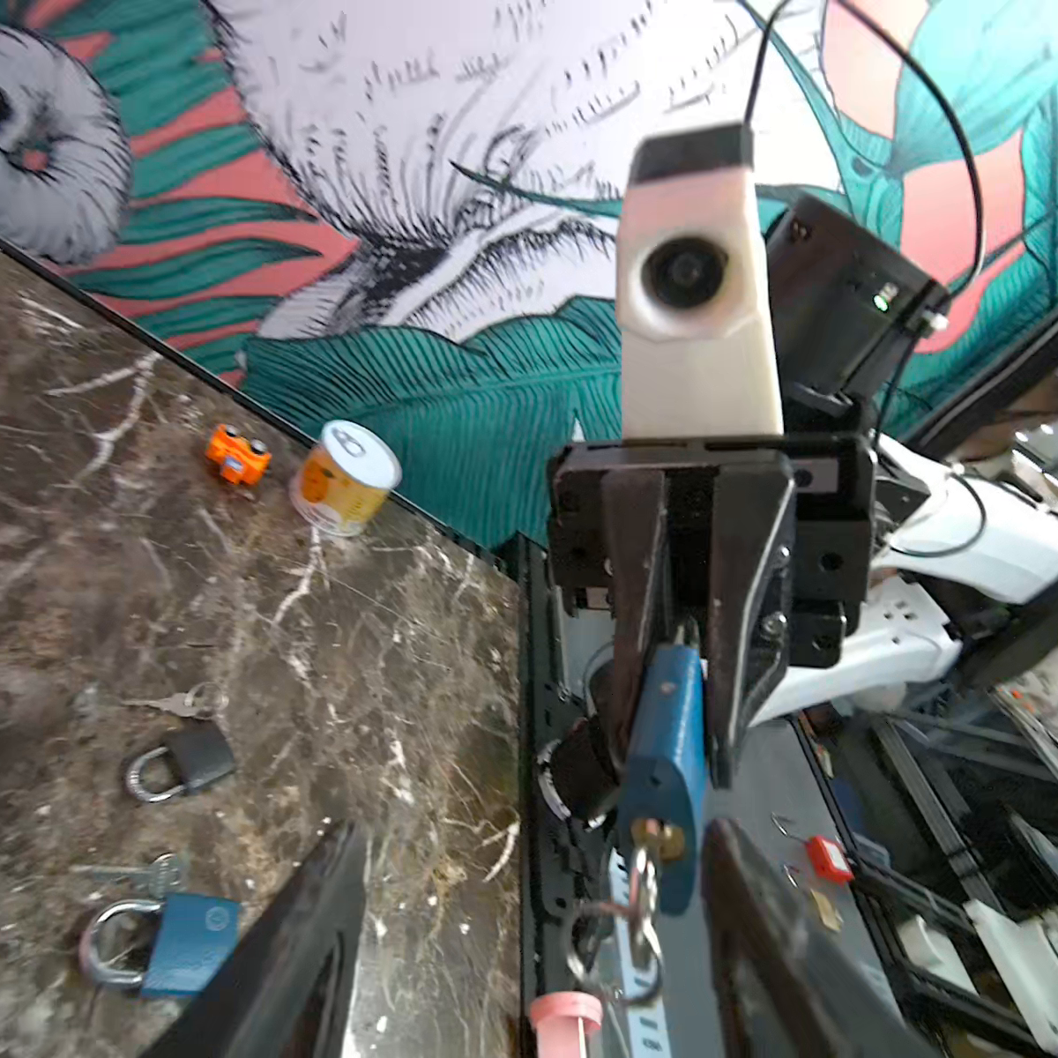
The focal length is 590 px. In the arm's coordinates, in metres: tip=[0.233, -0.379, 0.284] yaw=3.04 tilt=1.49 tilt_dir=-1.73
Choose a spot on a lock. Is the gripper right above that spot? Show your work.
Lock: pixel (194, 942)
Where the gripper would land: below the image
Offset right in the image ≈ 0.002 m
Offset up in the image ≈ 0.082 m
Image right, in the arm's axes = (cos(yaw), sin(yaw)) = (cos(3.04), sin(3.04)) = (-0.995, 0.101)
Image up, in the arm's axes = (-sin(yaw), cos(yaw)) = (-0.101, -0.995)
Move = offset right · image right + offset up · image up = 0.002 · (-0.995, 0.101) + 0.082 · (-0.101, -0.995) = (-0.010, -0.081) m
New position = tip + move = (0.233, -0.379) + (-0.010, -0.081) = (0.223, -0.460) m
Length of the move = √((-0.010)² + (-0.081)²) = 0.082 m
Lined up (within 0.02 m)? 0.082 ≥ 0.02, so no
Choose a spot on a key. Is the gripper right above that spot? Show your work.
Key: pixel (159, 875)
Where the gripper would land: below the image
Offset right in the image ≈ -0.023 m
Offset up in the image ≈ 0.107 m
Image right, in the arm's axes = (cos(yaw), sin(yaw)) = (cos(3.04), sin(3.04)) = (-0.995, 0.101)
Image up, in the arm's axes = (-sin(yaw), cos(yaw)) = (-0.101, -0.995)
Move = offset right · image right + offset up · image up = -0.023 · (-0.995, 0.101) + 0.107 · (-0.101, -0.995) = (0.012, -0.109) m
New position = tip + move = (0.233, -0.379) + (0.012, -0.109) = (0.245, -0.488) m
Length of the move = √(0.012² + (-0.109)²) = 0.110 m
Lined up (within 0.02 m)? 0.110 ≥ 0.02, so no
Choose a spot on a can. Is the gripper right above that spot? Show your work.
Can: pixel (346, 479)
Where the gripper would land: below the image
Offset right in the image ≈ -0.027 m
Offset up in the image ≈ 0.381 m
Image right, in the arm's axes = (cos(yaw), sin(yaw)) = (cos(3.04), sin(3.04)) = (-0.995, 0.101)
Image up, in the arm's axes = (-sin(yaw), cos(yaw)) = (-0.101, -0.995)
Move = offset right · image right + offset up · image up = -0.027 · (-0.995, 0.101) + 0.381 · (-0.101, -0.995) = (-0.012, -0.382) m
New position = tip + move = (0.233, -0.379) + (-0.012, -0.382) = (0.221, -0.761) m
Length of the move = √((-0.012)² + (-0.382)²) = 0.382 m
Lined up (within 0.02 m)? 0.382 ≥ 0.02, so no
